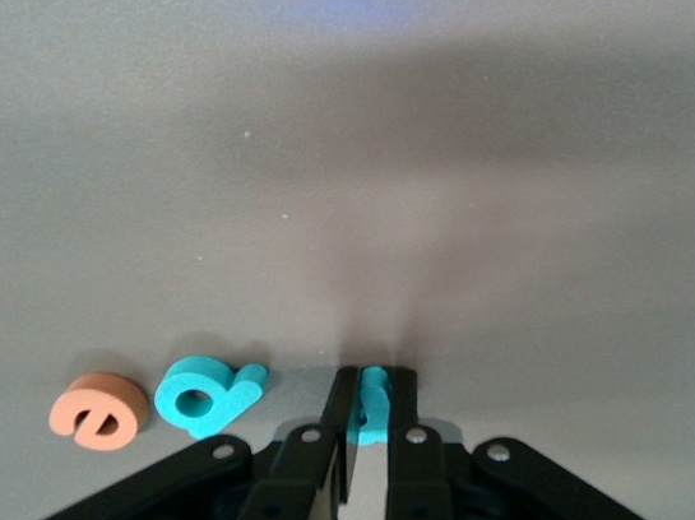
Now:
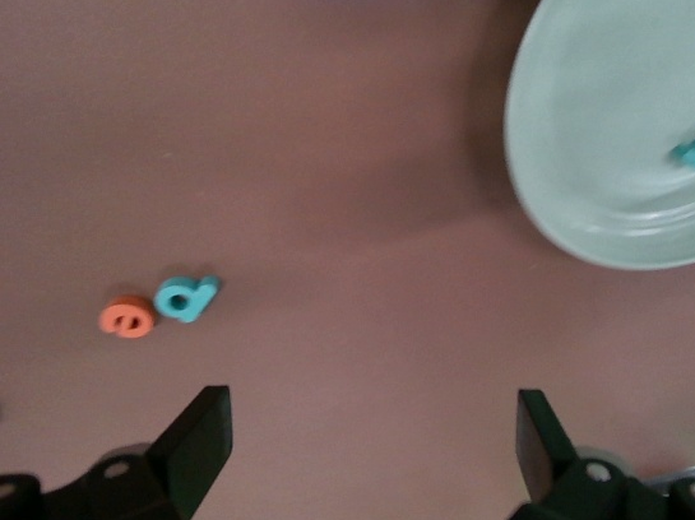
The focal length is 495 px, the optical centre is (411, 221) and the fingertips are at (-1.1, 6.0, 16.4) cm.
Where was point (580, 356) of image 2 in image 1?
out of view
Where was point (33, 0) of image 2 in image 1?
out of view
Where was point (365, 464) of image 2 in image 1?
out of view
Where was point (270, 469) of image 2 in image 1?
out of view
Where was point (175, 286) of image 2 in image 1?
[194, 373]
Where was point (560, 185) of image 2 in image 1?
out of view
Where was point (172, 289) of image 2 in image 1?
[187, 379]
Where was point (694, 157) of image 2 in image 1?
out of view
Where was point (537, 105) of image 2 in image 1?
out of view
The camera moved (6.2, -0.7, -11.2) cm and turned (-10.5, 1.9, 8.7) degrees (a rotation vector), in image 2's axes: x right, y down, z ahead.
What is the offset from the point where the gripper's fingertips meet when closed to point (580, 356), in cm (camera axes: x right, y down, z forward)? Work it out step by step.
In image 1: out of view, so can't triangulate
Depth by eye ~ 35.1 cm
Right of the camera = (x - centre x) * depth / focal length = (580 - 411) * 35.1 / 495 = 12.0 cm
Down from the camera = (y - centre y) * depth / focal length = (356 - 221) * 35.1 / 495 = 9.6 cm
From the fingertips = (right, down, depth) - fingertips = (12.0, 9.6, 35.1) - (-1.1, 6.0, 16.4) = (13.1, 3.6, 18.7) cm
Would the fingertips close on that exact spot? no
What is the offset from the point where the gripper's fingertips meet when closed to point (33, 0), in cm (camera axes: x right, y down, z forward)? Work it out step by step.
In image 1: out of view, so can't triangulate
Depth by eye ~ 19.3 cm
Right of the camera ~ -14.9 cm
Down from the camera ~ -8.7 cm
From the fingertips = (right, down, depth) - fingertips = (-14.9, -8.7, 19.3) - (-1.1, 6.0, 16.4) = (-13.8, -14.7, 2.9) cm
Would the fingertips close on that exact spot? no
